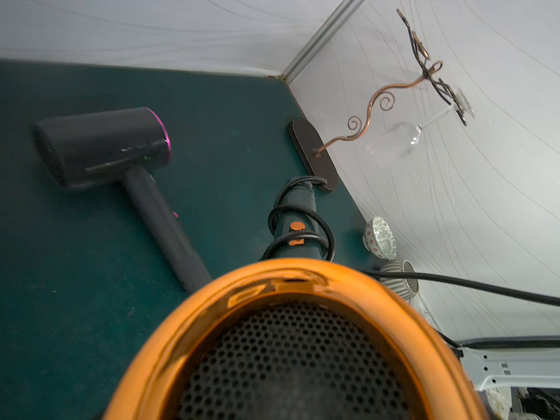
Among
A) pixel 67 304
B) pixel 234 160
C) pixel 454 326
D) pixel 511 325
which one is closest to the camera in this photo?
pixel 67 304

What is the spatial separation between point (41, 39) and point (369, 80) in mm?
654

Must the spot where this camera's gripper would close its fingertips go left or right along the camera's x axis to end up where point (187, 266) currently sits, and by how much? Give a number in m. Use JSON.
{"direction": "left", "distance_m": 0.121}

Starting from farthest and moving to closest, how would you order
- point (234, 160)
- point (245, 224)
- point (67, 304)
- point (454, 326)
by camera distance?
point (454, 326) → point (234, 160) → point (245, 224) → point (67, 304)

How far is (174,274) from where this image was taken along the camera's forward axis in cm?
32.3

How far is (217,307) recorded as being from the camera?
0.071m

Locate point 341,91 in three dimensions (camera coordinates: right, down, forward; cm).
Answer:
(18.7, -33.3, 68.7)

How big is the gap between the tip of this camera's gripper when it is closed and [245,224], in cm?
33.5

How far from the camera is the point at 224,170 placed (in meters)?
0.440

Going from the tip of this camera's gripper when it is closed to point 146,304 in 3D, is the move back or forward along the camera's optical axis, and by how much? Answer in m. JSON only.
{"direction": "forward", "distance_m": 0.196}

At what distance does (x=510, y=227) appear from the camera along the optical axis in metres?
0.576

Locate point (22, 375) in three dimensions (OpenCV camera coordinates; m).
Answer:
(-0.219, 0.132, 0.219)

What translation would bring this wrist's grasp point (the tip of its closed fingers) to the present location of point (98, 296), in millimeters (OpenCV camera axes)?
(-200, 39, 171)

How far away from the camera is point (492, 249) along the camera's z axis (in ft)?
2.022

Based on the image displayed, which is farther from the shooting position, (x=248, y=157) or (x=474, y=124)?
(x=474, y=124)

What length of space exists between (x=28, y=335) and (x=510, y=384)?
695mm

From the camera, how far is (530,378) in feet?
1.289

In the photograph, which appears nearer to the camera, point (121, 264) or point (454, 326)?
point (121, 264)

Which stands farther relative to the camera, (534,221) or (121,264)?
(534,221)

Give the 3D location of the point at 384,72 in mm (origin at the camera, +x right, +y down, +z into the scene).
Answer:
(282, -347, 610)

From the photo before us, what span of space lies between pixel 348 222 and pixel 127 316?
529 millimetres

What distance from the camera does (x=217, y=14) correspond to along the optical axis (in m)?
0.412

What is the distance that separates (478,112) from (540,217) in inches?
11.16

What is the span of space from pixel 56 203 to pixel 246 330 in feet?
1.029

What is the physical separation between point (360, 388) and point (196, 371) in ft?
0.136

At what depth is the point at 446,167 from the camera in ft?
1.996

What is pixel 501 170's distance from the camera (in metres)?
0.546
